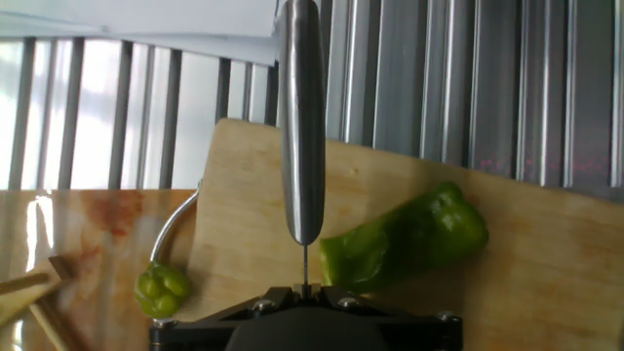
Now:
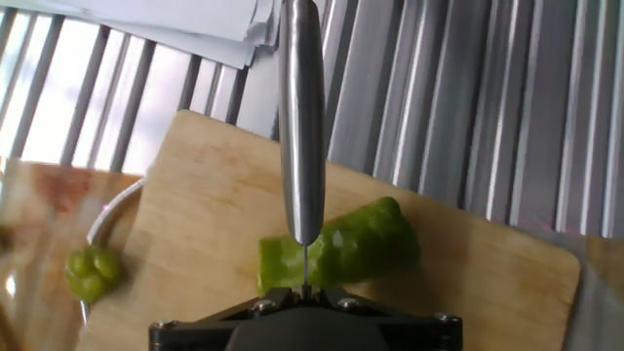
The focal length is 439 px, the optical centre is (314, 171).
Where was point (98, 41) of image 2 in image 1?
[123, 57]
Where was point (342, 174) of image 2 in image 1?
[392, 160]
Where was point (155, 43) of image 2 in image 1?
[181, 51]
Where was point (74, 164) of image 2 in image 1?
[123, 186]
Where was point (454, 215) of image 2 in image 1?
[510, 187]
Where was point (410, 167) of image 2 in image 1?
[458, 142]
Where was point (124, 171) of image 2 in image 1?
[173, 187]
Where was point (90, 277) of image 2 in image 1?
[162, 298]
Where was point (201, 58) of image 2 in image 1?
[229, 60]
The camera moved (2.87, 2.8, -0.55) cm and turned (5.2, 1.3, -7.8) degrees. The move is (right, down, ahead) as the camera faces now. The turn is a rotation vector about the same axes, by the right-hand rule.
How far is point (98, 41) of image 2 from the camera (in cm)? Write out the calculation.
Same point in image 1: (123, 57)
Lens distortion: small
Corrected for the turn = (123, 57) rotated by (-5.2, -1.3, 7.8) degrees = (130, 73)
Shift in x = 130 - 98 = 32 px
Pixels from centre = 130 - 314 = -184 px
Depth = (focal length * move right - pixels from centre * move ahead) / shift = (439 * 2.87 - (-184) * (-0.55)) / 32 = (1259.93 - 101.2) / 32 = 1158.73 / 32 = 36.2 cm
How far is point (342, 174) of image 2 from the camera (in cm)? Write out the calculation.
Same point in image 1: (392, 160)
Lens distortion: small
Corrected for the turn = (392, 160) rotated by (-5.2, -1.3, 7.8) degrees = (380, 210)
Shift in x = 380 - 342 = 38 px
Pixels from centre = 380 - 314 = 66 px
Depth = (focal length * move right - pixels from centre * move ahead) / shift = (439 * 2.87 - 66 * (-0.55)) / 38 = (1259.93 - (-36.3)) / 38 = 1296.23 / 38 = 34.1 cm
